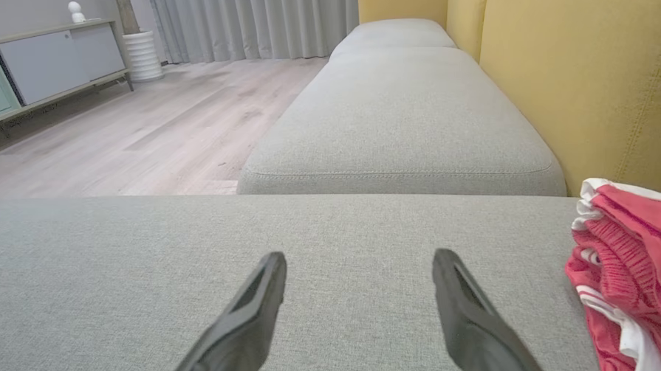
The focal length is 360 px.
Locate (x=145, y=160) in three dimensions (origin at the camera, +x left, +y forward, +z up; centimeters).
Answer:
(79.8, 164.9, 10.4)

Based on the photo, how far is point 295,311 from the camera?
265 mm

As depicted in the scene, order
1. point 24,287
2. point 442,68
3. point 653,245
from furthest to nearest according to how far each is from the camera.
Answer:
point 442,68
point 24,287
point 653,245

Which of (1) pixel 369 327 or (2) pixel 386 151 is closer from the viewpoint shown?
(1) pixel 369 327

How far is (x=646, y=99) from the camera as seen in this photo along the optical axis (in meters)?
0.448

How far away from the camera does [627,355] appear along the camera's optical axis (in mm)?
185

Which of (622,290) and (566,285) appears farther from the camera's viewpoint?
(566,285)

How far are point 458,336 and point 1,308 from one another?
389mm

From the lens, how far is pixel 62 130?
2207mm

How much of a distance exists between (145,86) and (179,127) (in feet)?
4.467

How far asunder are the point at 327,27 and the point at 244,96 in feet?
4.773

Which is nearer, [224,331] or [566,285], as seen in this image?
[224,331]

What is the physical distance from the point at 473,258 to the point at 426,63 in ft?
3.134

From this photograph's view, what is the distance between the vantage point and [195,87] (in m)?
2.903

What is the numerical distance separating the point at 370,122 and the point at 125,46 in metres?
2.985

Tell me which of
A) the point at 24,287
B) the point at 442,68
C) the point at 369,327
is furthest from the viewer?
the point at 442,68

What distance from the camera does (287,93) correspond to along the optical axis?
8.123 feet

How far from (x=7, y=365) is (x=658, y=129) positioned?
712 mm

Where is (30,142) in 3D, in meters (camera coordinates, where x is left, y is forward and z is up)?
(1.608, 2.052, 0.226)

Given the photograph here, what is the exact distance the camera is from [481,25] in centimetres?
146.9

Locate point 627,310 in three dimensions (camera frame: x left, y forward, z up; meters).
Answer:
(-0.184, 0.202, -0.076)

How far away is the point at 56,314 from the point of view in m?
0.290

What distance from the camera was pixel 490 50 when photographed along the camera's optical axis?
126.0cm
